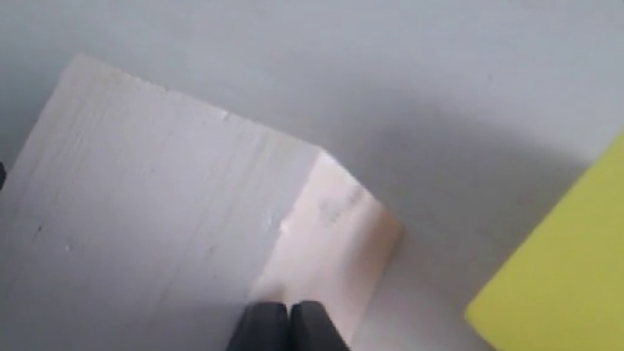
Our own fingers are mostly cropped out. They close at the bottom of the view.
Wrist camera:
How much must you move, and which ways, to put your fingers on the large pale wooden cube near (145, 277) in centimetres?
3.1 cm left, 0.9 cm up and 1.3 cm forward
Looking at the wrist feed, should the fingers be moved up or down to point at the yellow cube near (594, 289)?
up
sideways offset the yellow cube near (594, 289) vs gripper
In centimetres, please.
5.8 cm right
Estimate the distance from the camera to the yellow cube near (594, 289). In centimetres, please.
11.5 cm
